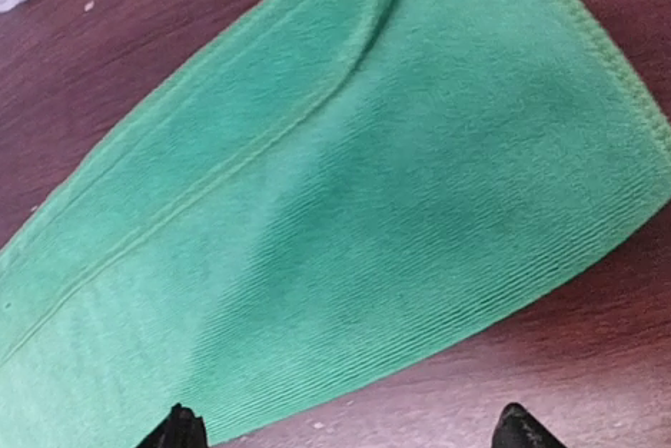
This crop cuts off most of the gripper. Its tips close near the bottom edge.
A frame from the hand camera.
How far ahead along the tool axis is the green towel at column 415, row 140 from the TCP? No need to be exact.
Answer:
About 8 centimetres
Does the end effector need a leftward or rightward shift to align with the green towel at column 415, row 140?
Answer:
Right
